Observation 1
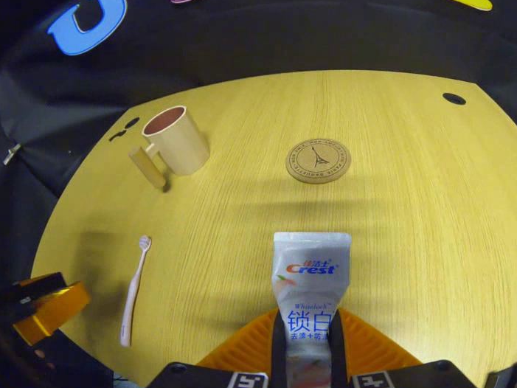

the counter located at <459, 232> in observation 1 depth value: 0.199 meters
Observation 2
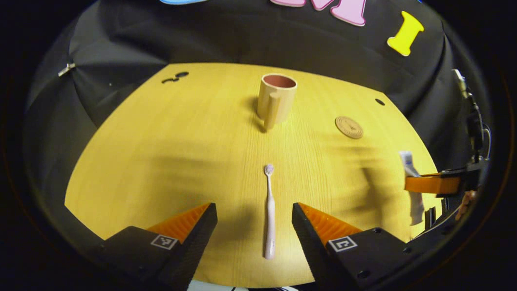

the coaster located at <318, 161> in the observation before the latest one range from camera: 0.326 meters
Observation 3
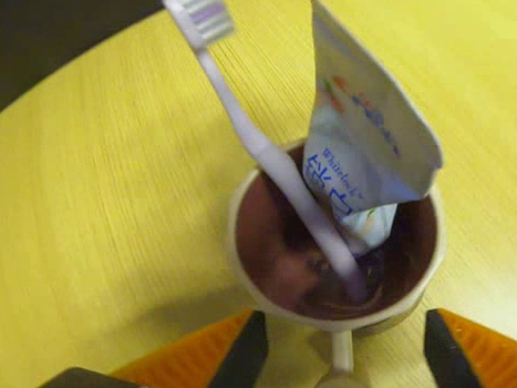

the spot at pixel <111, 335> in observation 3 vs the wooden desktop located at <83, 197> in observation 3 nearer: The spot at pixel <111, 335> in observation 3
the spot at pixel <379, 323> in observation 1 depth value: 0.175 meters
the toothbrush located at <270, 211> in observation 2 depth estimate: 0.213 meters
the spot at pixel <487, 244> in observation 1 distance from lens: 0.175 meters
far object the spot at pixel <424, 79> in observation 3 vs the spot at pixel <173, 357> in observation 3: The spot at pixel <424, 79> in observation 3
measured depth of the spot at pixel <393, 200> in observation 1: 0.257 meters
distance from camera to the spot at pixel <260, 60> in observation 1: 0.515 meters
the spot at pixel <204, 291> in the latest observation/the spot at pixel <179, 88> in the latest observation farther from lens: The spot at pixel <179, 88> in the latest observation
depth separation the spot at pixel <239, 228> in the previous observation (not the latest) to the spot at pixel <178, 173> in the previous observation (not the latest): 0.046 meters
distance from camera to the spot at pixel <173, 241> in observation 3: 0.216 meters
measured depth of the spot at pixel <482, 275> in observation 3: 0.164 meters
